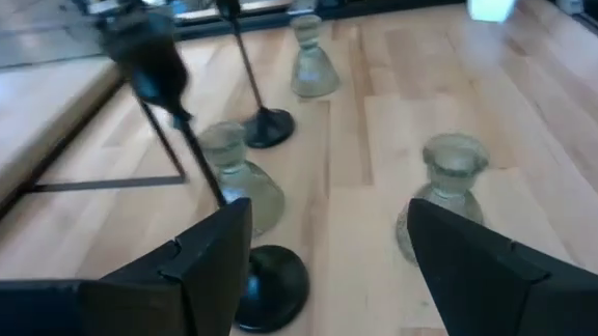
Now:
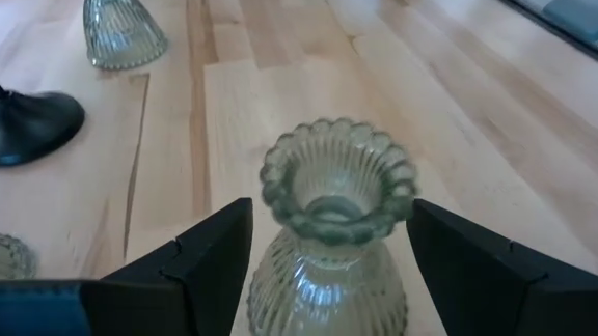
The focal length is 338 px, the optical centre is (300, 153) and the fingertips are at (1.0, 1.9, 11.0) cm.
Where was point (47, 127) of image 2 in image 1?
[277, 131]
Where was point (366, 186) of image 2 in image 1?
[468, 164]
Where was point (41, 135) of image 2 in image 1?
[273, 135]
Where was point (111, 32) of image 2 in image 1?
[309, 74]
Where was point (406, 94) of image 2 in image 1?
[511, 125]
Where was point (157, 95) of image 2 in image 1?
[336, 115]
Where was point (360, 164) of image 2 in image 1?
[466, 154]
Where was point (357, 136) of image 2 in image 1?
[465, 141]
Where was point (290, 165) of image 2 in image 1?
[435, 150]
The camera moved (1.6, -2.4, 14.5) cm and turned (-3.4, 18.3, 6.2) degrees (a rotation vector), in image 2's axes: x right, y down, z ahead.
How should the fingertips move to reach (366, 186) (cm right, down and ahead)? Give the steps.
Match in image 1: (468, 164)
Lens distortion: small
With the camera's turn undone = (468, 164) rotated by (3.4, -18.3, -6.2) degrees = (348, 133)
Shift in y = 133 - 186 = -53 px
Pixels from centre = 133 - 153 = -20 px
Depth = (focal length * move down - pixels from centre * move ahead) / shift = (338 * (-2.4) - (-20) * 14.5) / (-53) = (-811.2 - (-290)) / (-53) = -521.2 / (-53) = 9.8 cm
Right of the camera = (x - centre x) * depth / focal length = (366 - 300) * 9.8 / 338 = 1.9 cm
Down from the camera = (y - centre y) * depth / focal length = (186 - 153) * 9.8 / 338 = 1.0 cm
From the fingertips = (right, down, depth) - fingertips = (1.9, 1.0, 9.8) - (1.0, 1.9, 11.0) = (0.9, -0.9, -1.2) cm
Between the fingers? maybe
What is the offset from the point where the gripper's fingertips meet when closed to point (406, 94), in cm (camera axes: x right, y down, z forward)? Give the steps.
Match in image 1: (511, 125)
Lens distortion: small, but there's too little parallax to triangulate reliably
Depth by eye: about 25.3 cm
Right of the camera = (x - centre x) * depth / focal length = (406 - 300) * 25.3 / 338 = 7.9 cm
Down from the camera = (y - centre y) * depth / focal length = (94 - 153) * 25.3 / 338 = -4.4 cm
From the fingertips = (right, down, depth) - fingertips = (7.9, -4.4, 25.3) - (1.0, 1.9, 11.0) = (6.9, -6.3, 14.3) cm
Between the fingers? no
